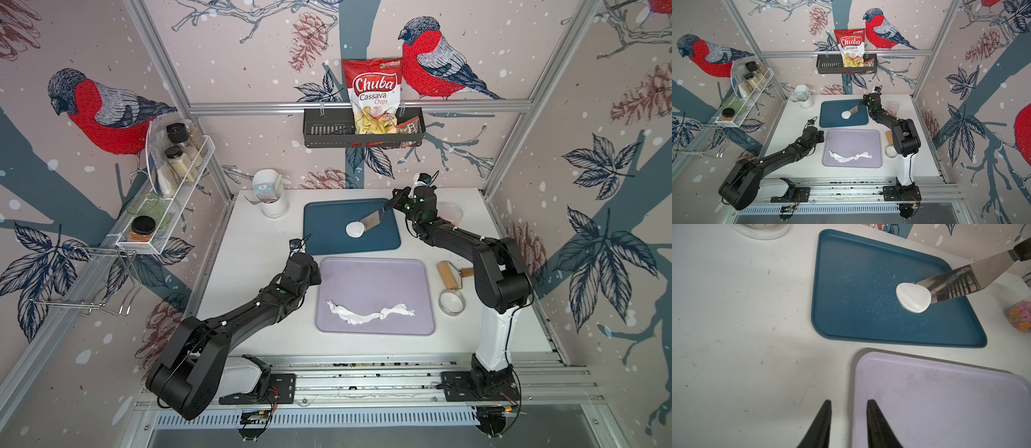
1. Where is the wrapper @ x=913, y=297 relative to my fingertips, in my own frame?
About 13.8 cm right, 3.1 cm up and 21.3 cm forward.
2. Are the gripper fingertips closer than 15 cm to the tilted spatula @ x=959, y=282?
No.
